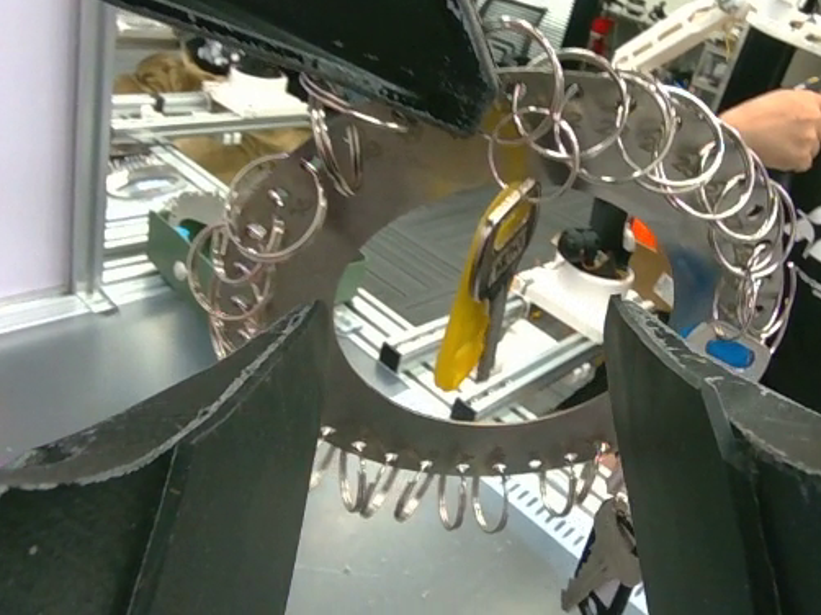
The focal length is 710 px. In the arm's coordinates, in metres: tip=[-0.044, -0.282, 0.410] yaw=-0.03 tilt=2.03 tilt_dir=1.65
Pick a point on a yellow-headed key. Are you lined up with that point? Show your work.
Yellow-headed key: pixel (506, 229)
Going straight down, the gripper lands at: (467, 312)
Error right in the image ≈ 0.004 m
Error up in the image ≈ 0.003 m
Image right, in the arm's axes = (cos(yaw), sin(yaw)) = (cos(-0.03), sin(-0.03)) = (1.000, -0.030)
Image up, in the arm's axes = (-sin(yaw), cos(yaw)) = (0.030, 1.000)
Move = error right · image right + error up · image up = 0.004 · (1.000, -0.030) + 0.003 · (0.030, 1.000) = (0.004, 0.003) m
Target = tip + move = (-0.044, -0.282) + (0.004, 0.003) = (-0.040, -0.279) m
Distance to move = √(0.004² + 0.003²) = 0.005 m
Lined up (within 0.02 m)? 0.005 < 0.02, so yes
